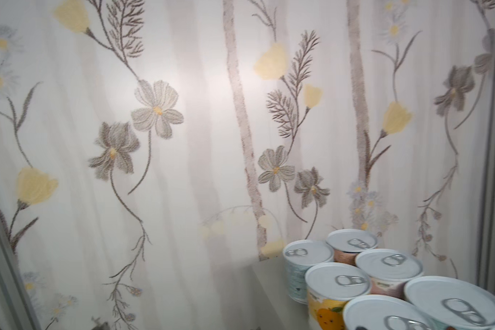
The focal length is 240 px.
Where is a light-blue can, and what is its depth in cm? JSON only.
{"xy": [305, 254], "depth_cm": 36.9}
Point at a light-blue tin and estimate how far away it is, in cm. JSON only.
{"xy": [464, 311], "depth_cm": 22.7}
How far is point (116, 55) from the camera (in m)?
0.477
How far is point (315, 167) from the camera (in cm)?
59.9
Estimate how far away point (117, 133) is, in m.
0.504
